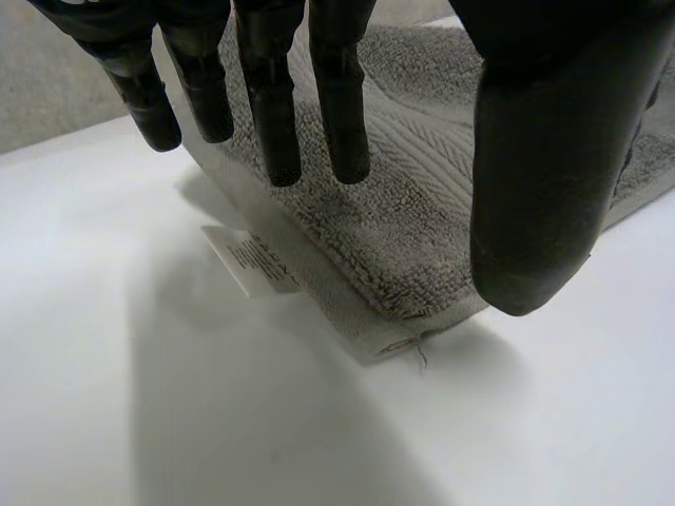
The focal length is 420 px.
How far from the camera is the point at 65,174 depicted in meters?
0.334

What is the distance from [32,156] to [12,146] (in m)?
0.108

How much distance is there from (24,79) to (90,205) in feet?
1.275

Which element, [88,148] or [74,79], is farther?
[74,79]

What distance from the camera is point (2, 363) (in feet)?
0.483

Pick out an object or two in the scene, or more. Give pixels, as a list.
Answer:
- towel [423, 212]
- white label [254, 263]

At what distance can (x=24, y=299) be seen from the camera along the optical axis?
18.3cm

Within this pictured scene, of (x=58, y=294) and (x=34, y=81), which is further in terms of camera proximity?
(x=34, y=81)

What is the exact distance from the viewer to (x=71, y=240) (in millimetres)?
228

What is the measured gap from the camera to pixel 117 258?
200mm

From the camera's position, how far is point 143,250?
0.201 metres

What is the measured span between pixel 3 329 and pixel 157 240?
0.071 metres

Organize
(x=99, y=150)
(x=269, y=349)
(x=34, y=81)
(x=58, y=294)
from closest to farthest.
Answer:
1. (x=269, y=349)
2. (x=58, y=294)
3. (x=99, y=150)
4. (x=34, y=81)

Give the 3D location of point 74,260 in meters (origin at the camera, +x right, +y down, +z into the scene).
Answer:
(-0.133, 0.002, 0.207)

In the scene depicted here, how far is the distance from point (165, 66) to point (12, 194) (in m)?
0.331

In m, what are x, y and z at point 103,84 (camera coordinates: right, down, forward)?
(-0.316, -0.232, 0.553)

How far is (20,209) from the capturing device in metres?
0.285

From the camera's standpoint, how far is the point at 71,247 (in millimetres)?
220
